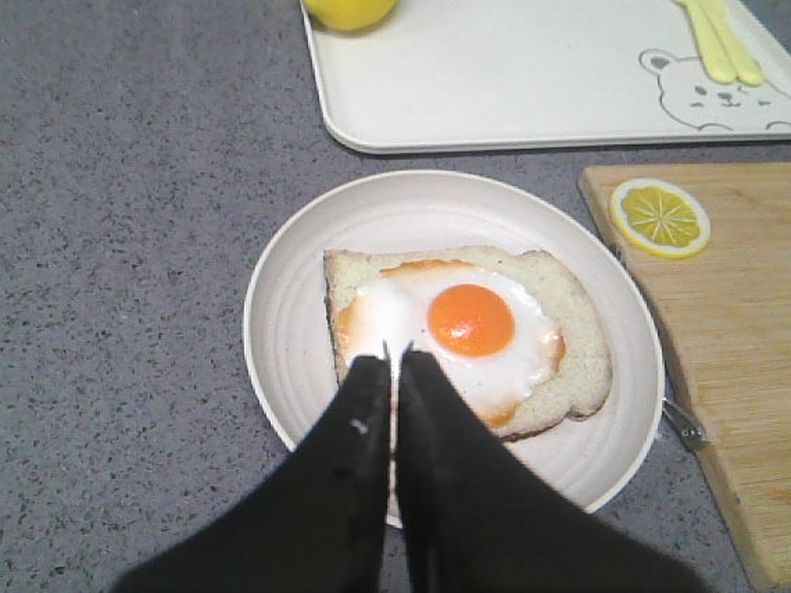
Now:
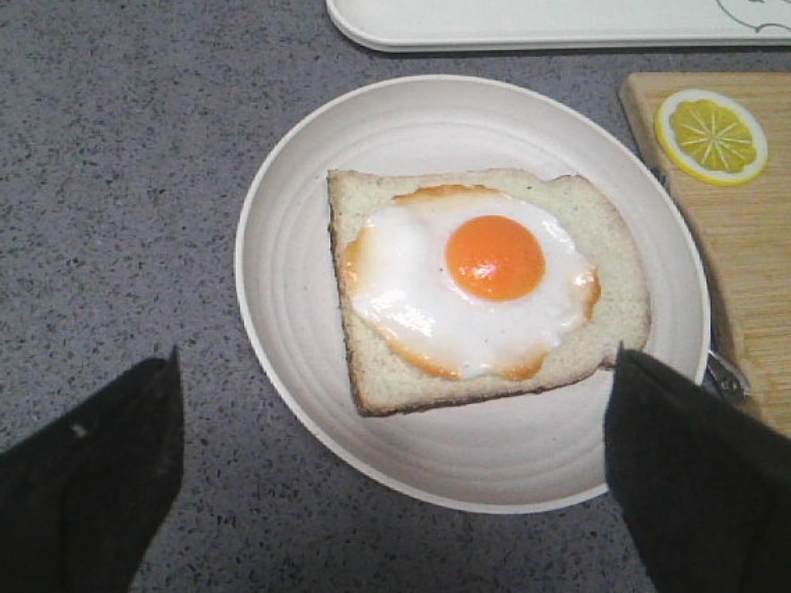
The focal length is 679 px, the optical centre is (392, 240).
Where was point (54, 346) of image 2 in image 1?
[83, 406]
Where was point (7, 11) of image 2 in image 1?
[51, 129]
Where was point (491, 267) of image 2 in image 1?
[467, 327]
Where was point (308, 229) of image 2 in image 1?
[307, 301]
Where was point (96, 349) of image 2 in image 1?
[119, 408]
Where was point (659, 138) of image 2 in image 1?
[613, 219]
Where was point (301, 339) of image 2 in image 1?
[301, 396]
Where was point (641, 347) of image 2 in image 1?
[605, 398]
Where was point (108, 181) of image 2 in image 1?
[134, 265]
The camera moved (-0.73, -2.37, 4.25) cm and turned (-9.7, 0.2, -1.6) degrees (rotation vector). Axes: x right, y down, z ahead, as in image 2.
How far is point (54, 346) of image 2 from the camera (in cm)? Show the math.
Match in image 1: (83, 406)
Lens distortion: small
Without the rotation = (83, 406) rotated by (9.7, -0.2, 1.6) degrees = (85, 280)
Shift in y = 280 - 346 = -66 px
Pixels from centre = 280 - 240 = 40 px
Depth = (focal length * move down - pixels from centre * move ahead) / shift = (679 * (-2.37) - 40 * 4.25) / (-66) = (-1609.23 - 170) / (-66) = -1779.23 / (-66) = 27.0 cm
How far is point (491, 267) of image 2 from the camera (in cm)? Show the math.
Match in image 1: (467, 327)
Lens distortion: small
Without the rotation = (467, 327) rotated by (9.7, -0.2, 1.6) degrees = (463, 214)
Shift in y = 214 - 267 = -53 px
Pixels from centre = 214 - 240 = -26 px
Depth = (focal length * move down - pixels from centre * move ahead) / shift = (679 * (-2.37) - (-26) * 4.25) / (-53) = (-1609.23 - (-110.5)) / (-53) = -1498.73 / (-53) = 28.3 cm
